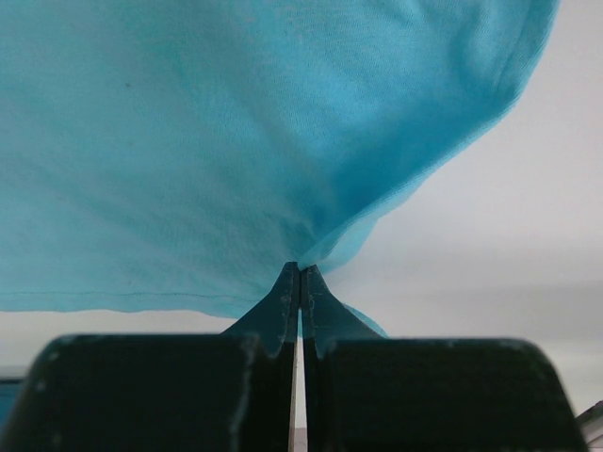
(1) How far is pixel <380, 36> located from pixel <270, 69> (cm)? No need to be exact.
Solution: 4 centimeters.
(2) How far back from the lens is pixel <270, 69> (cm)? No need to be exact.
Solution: 12 centimeters.
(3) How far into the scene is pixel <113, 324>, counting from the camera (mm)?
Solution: 252 millimeters.
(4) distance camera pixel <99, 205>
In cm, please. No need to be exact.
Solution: 17 centimeters.
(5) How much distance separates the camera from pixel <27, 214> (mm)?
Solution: 175 millimeters.
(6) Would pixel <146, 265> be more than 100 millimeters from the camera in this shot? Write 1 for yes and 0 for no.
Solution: 1
